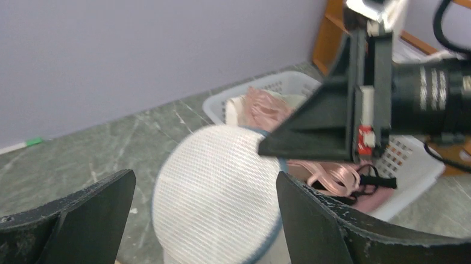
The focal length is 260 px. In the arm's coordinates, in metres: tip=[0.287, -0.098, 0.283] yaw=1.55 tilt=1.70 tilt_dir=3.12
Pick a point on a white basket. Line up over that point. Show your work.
White basket: at (405, 163)
Spot straight below the gripper: (209, 256)
Offset right in the picture ≈ 0.329 m
Offset up in the picture ≈ 0.205 m
Picture right, in the arm's axes = (cos(yaw), sin(yaw)) = (cos(1.55), sin(1.55)) = (0.021, 1.000)
Picture up, in the arm's axes = (-sin(yaw), cos(yaw)) = (-1.000, 0.021)
Move = offset right · picture right + offset up · picture up = 0.329 · (0.021, 1.000) + 0.205 · (-1.000, 0.021) = (-0.198, 0.333) m
Target = tip + move = (0.287, -0.098) + (-0.198, 0.333) = (0.089, 0.235) m
Distance to move = √((-0.198)² + 0.333²) = 0.387 m
Lined up before the move (within 0.02 m)? 0.387 ≥ 0.02, so no
